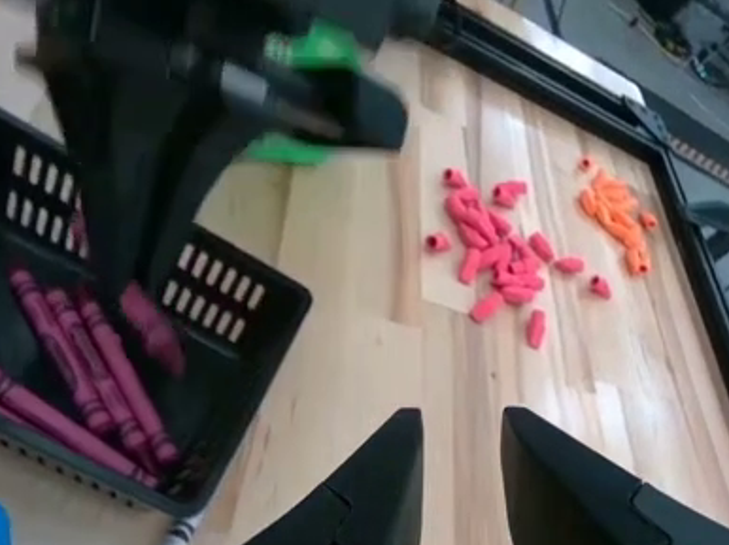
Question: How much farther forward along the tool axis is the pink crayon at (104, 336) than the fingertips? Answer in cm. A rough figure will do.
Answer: approx. 15 centimetres

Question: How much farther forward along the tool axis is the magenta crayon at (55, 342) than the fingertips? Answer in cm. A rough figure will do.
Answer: approx. 14 centimetres

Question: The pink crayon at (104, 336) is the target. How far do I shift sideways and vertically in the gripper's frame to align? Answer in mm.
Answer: left by 145 millimetres; down by 41 millimetres

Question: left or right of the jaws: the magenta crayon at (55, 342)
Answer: left

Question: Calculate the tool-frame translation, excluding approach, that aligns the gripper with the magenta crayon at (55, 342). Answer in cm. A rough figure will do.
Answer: left by 16 centimetres; down by 4 centimetres

